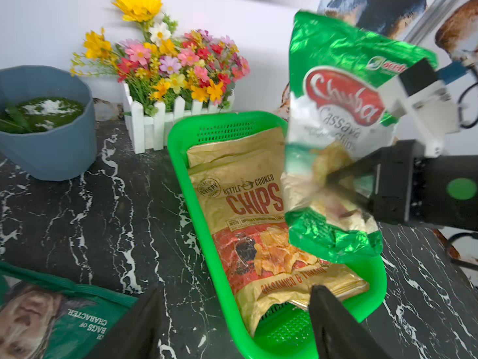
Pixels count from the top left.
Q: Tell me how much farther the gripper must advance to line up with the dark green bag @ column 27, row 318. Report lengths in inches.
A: 3.6 in
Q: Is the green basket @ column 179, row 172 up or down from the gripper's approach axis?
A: down
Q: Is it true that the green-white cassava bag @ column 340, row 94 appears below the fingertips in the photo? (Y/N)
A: N
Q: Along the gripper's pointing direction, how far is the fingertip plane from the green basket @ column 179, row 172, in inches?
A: 9.4 in
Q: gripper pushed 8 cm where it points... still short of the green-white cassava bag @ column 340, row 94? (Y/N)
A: Y
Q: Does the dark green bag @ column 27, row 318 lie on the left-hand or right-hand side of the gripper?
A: left
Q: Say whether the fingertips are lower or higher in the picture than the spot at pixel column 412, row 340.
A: higher
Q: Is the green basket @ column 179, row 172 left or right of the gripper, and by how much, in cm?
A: 9.1 cm to the left
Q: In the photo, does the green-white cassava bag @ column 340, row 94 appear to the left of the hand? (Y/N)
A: N
